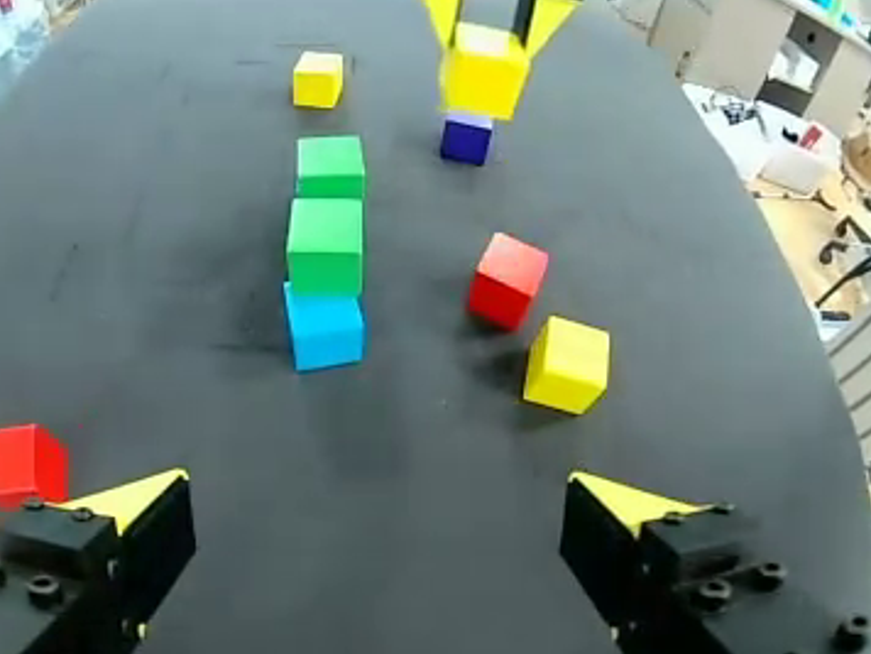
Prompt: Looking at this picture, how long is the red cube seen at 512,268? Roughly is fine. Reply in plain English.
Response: At its longest, the red cube seen at 512,268 measures roughly 4 centimeters.

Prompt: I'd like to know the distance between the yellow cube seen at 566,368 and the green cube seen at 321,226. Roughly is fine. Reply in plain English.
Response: From the yellow cube seen at 566,368 to the green cube seen at 321,226 it is 12 centimeters.

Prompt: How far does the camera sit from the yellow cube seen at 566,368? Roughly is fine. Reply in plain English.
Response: In this image, the depth of the yellow cube seen at 566,368 is roughly 21 centimeters.

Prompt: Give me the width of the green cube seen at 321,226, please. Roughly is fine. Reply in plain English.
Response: Measured across, the green cube seen at 321,226 comes to 3 centimeters.

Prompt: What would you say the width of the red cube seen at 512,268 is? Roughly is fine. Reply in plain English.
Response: The estimated width of the red cube seen at 512,268 is 3 centimeters.

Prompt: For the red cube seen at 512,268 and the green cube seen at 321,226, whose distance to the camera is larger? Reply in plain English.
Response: Comparing the red cube seen at 512,268 with the green cube seen at 321,226, the object at greater depth is the red cube.

